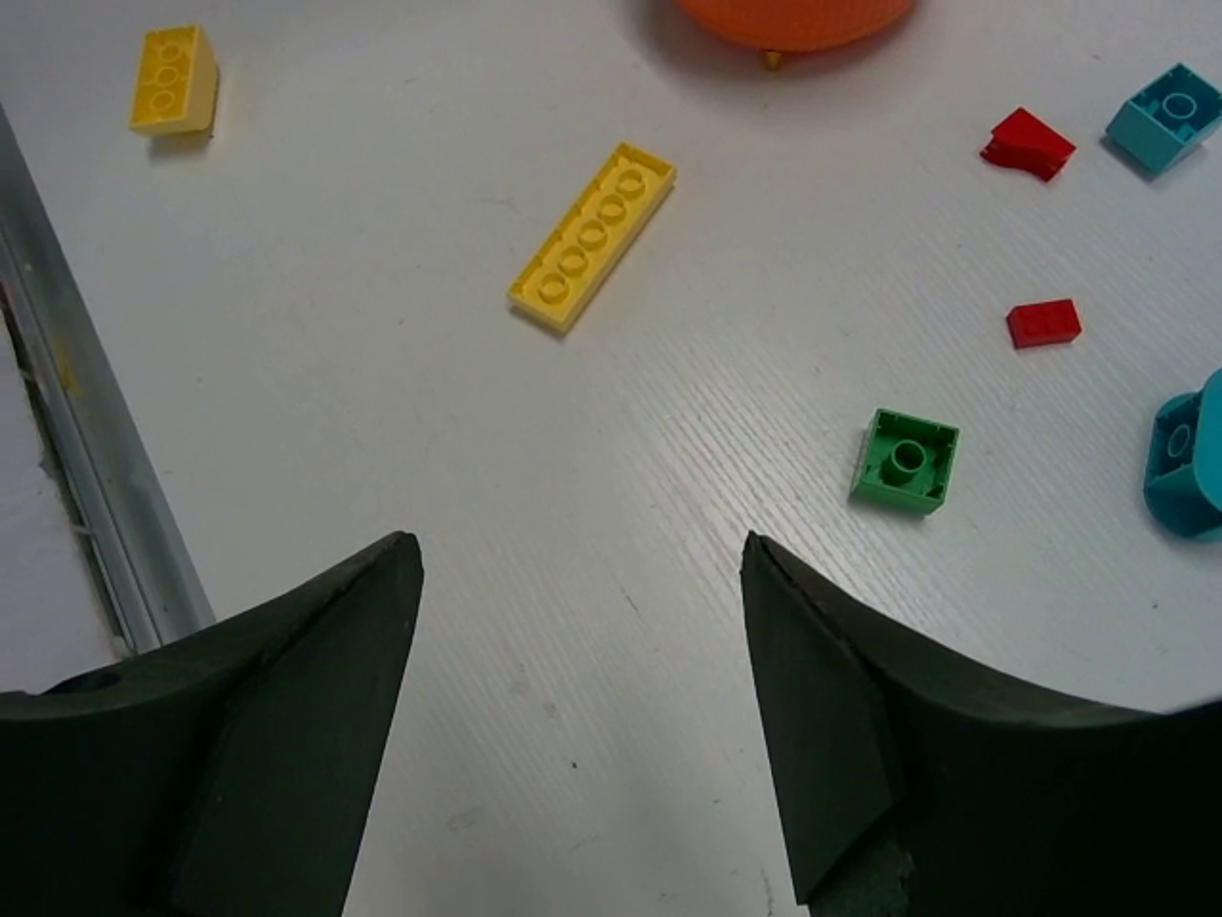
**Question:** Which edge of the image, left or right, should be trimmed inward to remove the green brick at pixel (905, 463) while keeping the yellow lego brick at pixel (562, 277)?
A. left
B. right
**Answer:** B

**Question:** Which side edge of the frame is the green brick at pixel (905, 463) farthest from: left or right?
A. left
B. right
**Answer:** A

